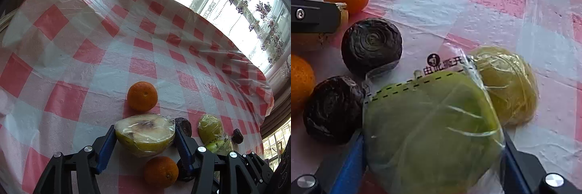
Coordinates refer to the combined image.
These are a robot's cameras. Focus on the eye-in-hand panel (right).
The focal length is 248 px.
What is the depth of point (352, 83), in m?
0.125
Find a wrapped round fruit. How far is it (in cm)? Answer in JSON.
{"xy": [506, 84], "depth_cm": 13.4}
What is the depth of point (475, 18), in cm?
21.6
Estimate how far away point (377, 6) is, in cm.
21.6
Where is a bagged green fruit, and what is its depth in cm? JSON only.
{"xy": [432, 140], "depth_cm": 9.9}
